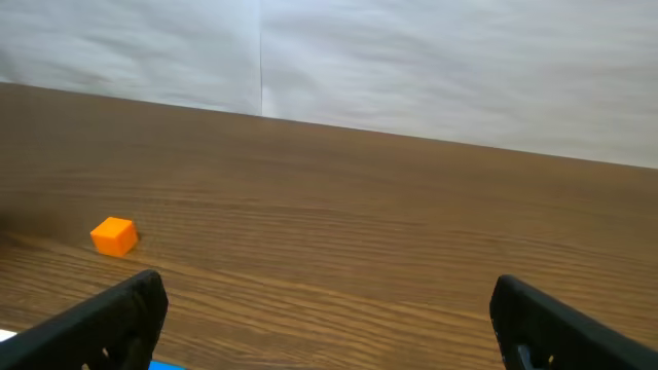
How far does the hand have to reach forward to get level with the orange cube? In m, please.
0.187
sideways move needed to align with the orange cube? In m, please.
0.208 to the left
